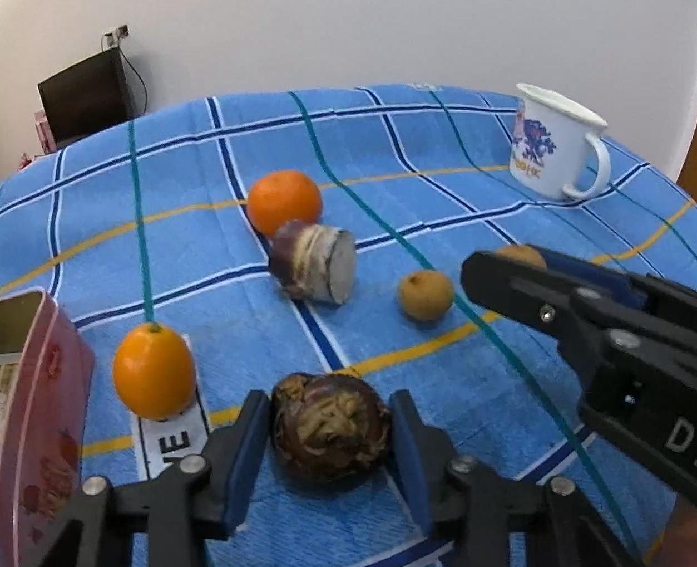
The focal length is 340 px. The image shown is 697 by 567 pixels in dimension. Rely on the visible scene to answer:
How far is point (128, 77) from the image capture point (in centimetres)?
117.0

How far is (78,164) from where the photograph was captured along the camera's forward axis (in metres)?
0.215

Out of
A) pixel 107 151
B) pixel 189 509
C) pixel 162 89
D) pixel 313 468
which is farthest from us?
pixel 162 89

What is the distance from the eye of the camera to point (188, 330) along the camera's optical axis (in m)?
0.153

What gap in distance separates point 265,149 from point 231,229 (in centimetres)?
9.3

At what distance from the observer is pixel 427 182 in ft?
0.906

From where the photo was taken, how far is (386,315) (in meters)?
0.166

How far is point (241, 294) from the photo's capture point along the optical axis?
6.77 inches

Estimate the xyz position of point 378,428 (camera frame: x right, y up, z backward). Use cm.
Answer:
(1.0, -4.6, -10.2)

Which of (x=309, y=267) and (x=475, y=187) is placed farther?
(x=475, y=187)

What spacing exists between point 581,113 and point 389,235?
0.253m

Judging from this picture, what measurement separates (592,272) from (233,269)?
0.177 meters

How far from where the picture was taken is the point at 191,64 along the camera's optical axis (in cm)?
113.0

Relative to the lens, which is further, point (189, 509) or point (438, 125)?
point (438, 125)

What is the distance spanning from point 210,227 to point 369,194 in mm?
119

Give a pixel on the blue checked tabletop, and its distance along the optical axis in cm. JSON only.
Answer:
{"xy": [450, 379], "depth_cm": 14.1}

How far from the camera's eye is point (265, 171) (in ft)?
0.854

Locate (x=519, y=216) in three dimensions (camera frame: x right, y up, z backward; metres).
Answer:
(0.135, 0.055, -0.242)
